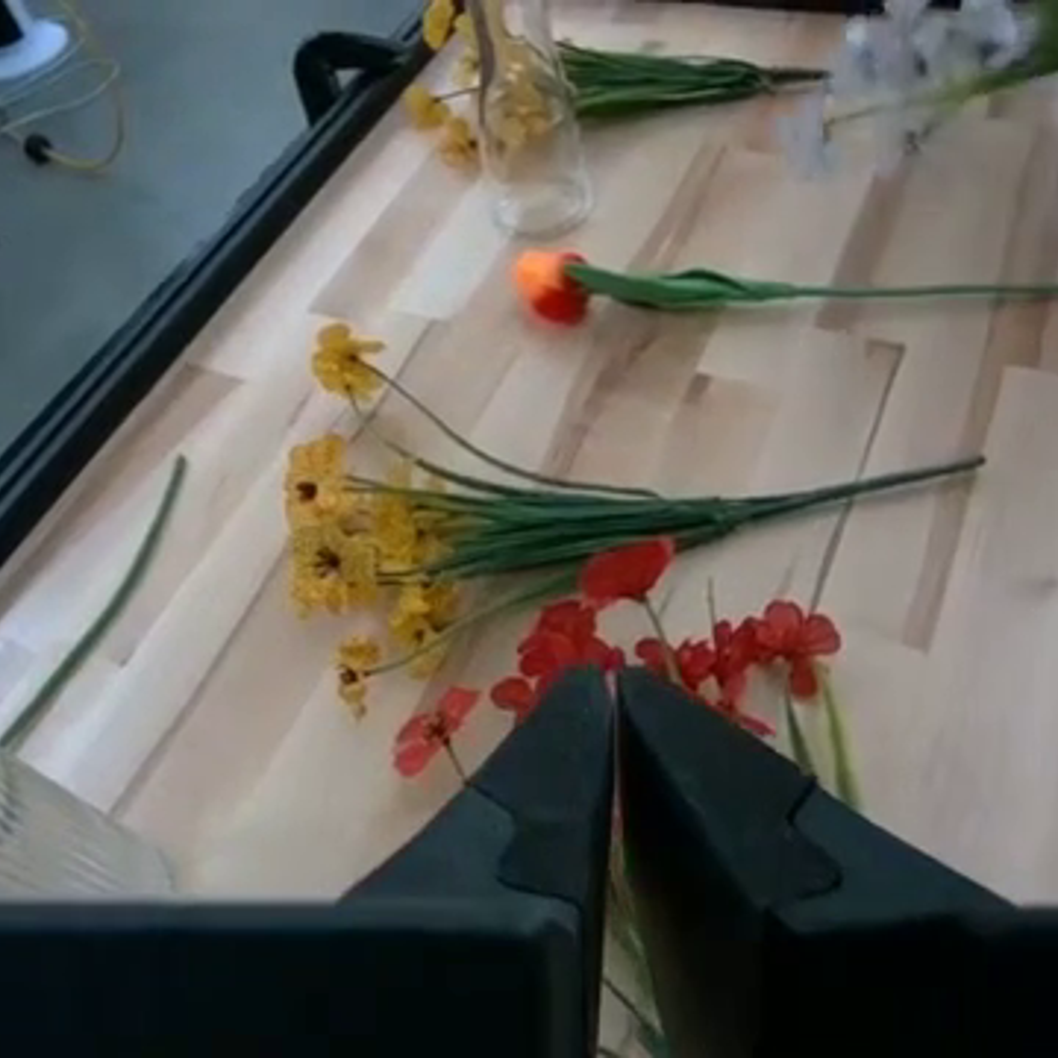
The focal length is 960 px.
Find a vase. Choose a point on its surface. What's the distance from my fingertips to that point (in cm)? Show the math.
Where the fingertips would meet: pixel (613, 703), depth ~ 11.0 cm
Vase: pixel (527, 130), depth ~ 49.1 cm
Forward = object depth - fingertip depth = 49.1 - 11.0 = 38.1 cm
Right of the fingertips ~ -0.9 cm
Down from the fingertips ~ -22.9 cm
Distance = sqrt(forward**2 + right**2 + down**2) = sqrt(38.1**2 + (-0.9)**2 + (-22.9)**2) = 44.5 cm
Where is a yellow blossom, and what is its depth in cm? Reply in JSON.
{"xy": [345, 371], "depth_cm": 44.9}
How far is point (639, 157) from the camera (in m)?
0.56
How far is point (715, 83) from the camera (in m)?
0.56
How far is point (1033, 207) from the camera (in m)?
0.48
